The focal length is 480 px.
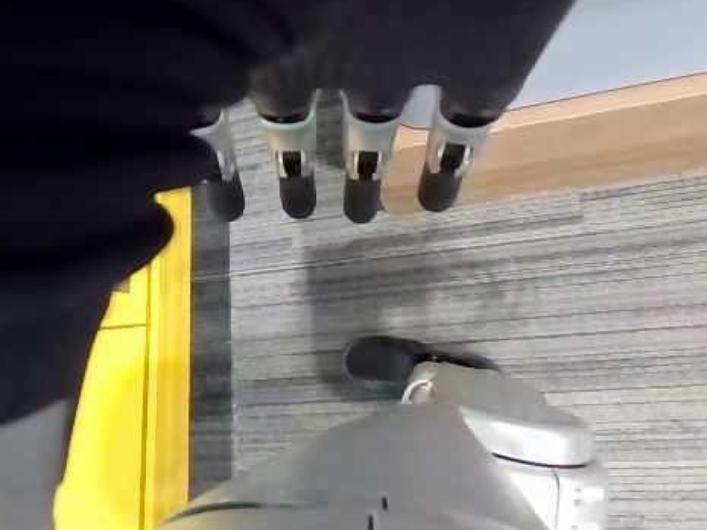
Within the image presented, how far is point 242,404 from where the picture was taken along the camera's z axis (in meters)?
0.58

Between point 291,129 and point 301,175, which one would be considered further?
point 301,175

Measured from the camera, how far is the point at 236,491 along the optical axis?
4.31 inches

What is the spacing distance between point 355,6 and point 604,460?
0.59 m

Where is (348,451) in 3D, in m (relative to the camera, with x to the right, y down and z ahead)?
(-0.002, 0.051, 0.132)

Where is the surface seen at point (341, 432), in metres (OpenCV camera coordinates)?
(-0.004, 0.055, 0.160)

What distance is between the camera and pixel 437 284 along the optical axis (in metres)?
0.57

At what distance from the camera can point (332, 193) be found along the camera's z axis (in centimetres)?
60.1

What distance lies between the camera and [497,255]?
22.37 inches

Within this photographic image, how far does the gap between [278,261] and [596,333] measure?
1.203 feet

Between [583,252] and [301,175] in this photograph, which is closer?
[301,175]

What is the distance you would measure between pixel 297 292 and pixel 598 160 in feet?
1.14

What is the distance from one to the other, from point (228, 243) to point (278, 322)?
0.12 meters

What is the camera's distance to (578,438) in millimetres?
294

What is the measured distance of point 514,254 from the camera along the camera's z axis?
567 millimetres

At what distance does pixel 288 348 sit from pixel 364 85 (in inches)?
20.21

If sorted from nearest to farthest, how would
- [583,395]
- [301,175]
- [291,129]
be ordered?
[291,129] → [301,175] → [583,395]

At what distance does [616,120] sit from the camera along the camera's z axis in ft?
1.24

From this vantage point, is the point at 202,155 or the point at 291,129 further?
the point at 291,129

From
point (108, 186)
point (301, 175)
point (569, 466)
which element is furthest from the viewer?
point (569, 466)

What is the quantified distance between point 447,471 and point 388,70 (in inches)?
4.14

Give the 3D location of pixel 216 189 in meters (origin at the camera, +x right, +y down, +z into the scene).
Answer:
(-0.053, -0.030, 0.182)

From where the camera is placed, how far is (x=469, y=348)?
1.838 feet
